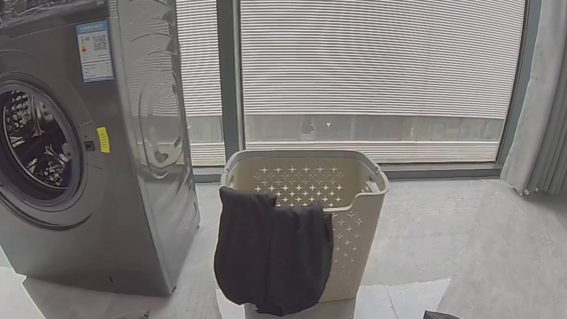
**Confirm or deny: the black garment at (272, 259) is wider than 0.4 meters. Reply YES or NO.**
NO

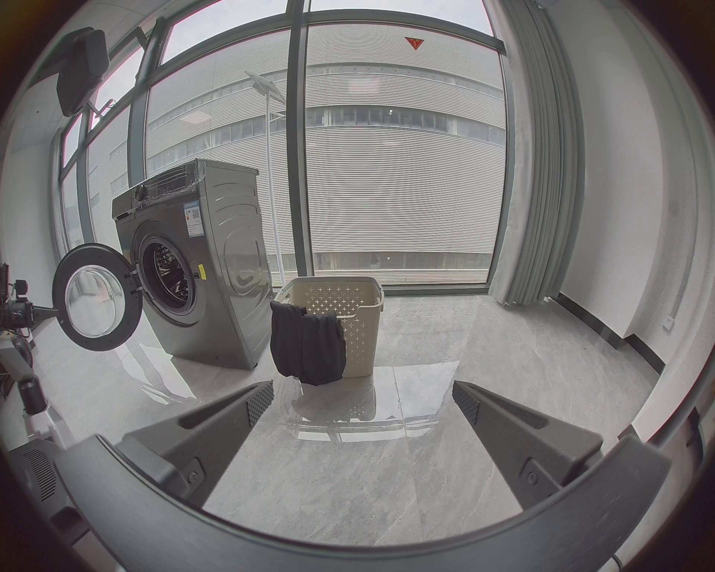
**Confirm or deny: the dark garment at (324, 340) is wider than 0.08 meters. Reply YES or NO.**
YES

